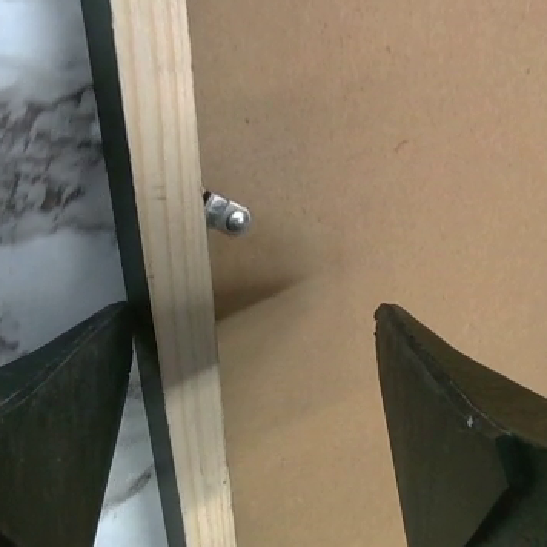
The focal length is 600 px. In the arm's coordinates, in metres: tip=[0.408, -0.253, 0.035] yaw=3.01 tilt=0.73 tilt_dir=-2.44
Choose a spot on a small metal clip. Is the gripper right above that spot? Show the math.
Small metal clip: at (228, 217)
Where the gripper would land: (220, 291)
Error right in the image: about 0.002 m
Error up in the image: about 0.020 m
Image right, in the arm's axes = (cos(yaw), sin(yaw)) = (cos(3.01), sin(3.01)) = (-0.991, 0.131)
Image up, in the arm's axes = (-sin(yaw), cos(yaw)) = (-0.131, -0.991)
Move = error right * image right + error up * image up = 0.002 * (-0.991, 0.131) + 0.020 * (-0.131, -0.991) = (-0.005, -0.020) m
Target = tip + move = (0.408, -0.253) + (-0.005, -0.020) = (0.403, -0.273) m
Distance to move = sqrt((-0.005)^2 + (-0.020)^2) = 0.021 m
Lined up (within 0.02 m)? 0.021 >= 0.02, so no
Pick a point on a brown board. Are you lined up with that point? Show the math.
Brown board: at (480, 80)
Where the gripper would land: (220, 291)
Error right in the image: about 0.089 m
Error up in the image: about 0.051 m
Image right, in the arm's axes = (cos(yaw), sin(yaw)) = (cos(3.01), sin(3.01)) = (-0.991, 0.131)
Image up, in the arm's axes = (-sin(yaw), cos(yaw)) = (-0.131, -0.991)
Move = error right * image right + error up * image up = 0.089 * (-0.991, 0.131) + 0.051 * (-0.131, -0.991) = (-0.095, -0.039) m
Target = tip + move = (0.408, -0.253) + (-0.095, -0.039) = (0.313, -0.292) m
Distance to move = sqrt((-0.095)^2 + (-0.039)^2) = 0.103 m
Lined up (within 0.02 m)? 0.103 >= 0.02, so no
